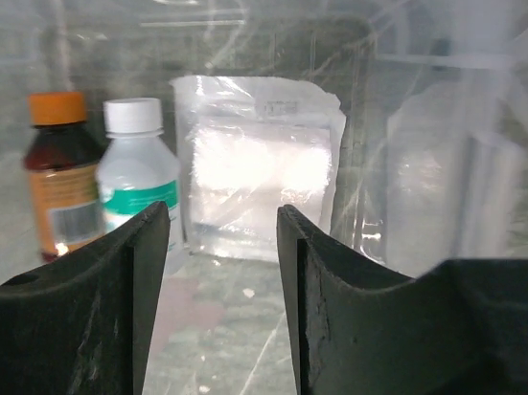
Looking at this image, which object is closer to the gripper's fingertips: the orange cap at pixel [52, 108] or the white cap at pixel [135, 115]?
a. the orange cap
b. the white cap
b

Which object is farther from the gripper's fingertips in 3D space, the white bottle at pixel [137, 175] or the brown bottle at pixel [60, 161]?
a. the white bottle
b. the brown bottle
b

